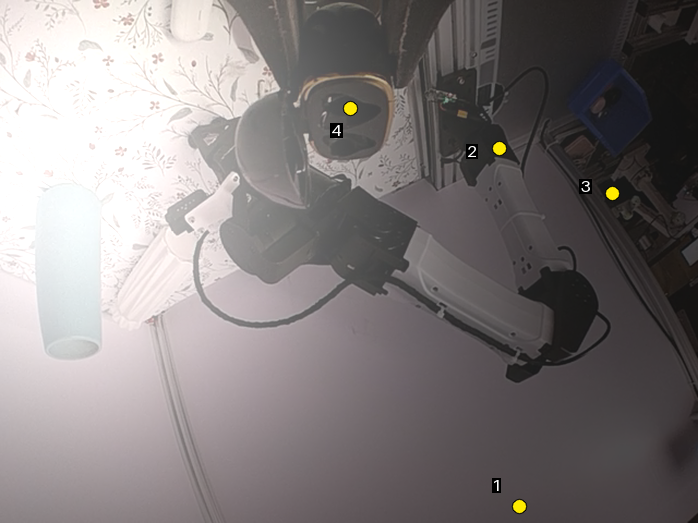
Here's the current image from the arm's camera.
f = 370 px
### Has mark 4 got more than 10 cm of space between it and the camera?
no

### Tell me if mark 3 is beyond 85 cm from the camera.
yes

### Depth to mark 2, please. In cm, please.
50.6 cm

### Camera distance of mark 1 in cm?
52.8 cm

